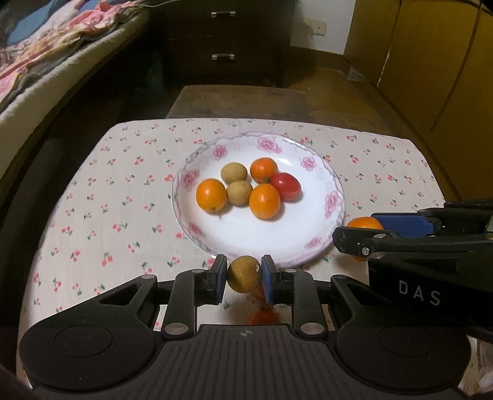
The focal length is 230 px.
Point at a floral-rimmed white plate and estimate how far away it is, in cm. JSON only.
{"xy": [303, 227], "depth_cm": 24.9}
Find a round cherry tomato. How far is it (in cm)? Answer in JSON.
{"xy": [288, 186], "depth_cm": 25.3}
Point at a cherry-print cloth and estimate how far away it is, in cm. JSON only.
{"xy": [113, 230], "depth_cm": 24.1}
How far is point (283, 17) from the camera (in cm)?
68.2
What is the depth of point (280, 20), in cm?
69.5
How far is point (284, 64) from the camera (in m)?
0.900
